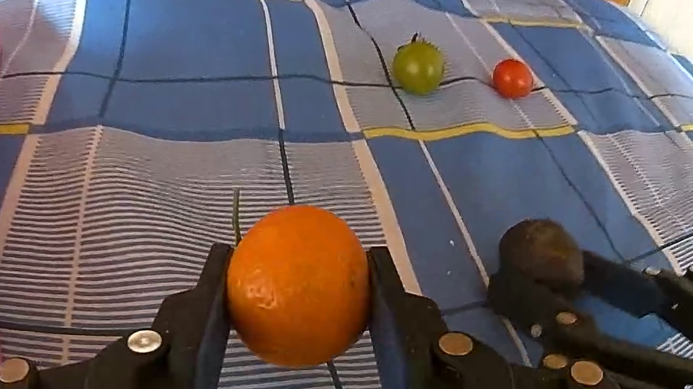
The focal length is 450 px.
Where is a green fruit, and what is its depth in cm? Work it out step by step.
Pixel: (416, 65)
Edges: (399, 48), (437, 86)
Size in pixels = sqrt((437 - 399)^2 + (86 - 48)^2) = 54 px
Physical size ≈ 3.3 cm
Distance = focal length * physical size / size in pixels = 450 * 3.3 / 54 = 27.5 cm
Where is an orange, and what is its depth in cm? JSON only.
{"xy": [299, 274], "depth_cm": 9.6}
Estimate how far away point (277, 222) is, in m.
0.11
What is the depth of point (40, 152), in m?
0.19
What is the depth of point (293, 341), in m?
0.09
